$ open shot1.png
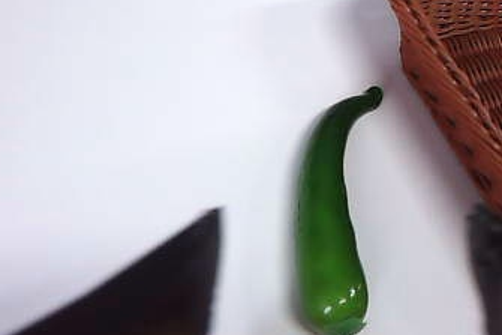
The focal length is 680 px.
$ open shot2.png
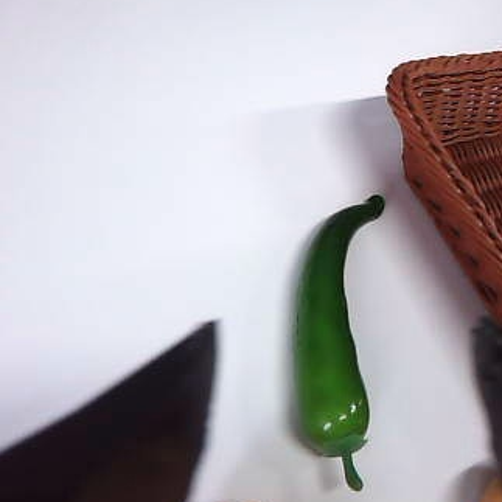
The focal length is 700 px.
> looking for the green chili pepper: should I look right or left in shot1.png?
Right.
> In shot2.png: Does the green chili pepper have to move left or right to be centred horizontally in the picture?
Left.
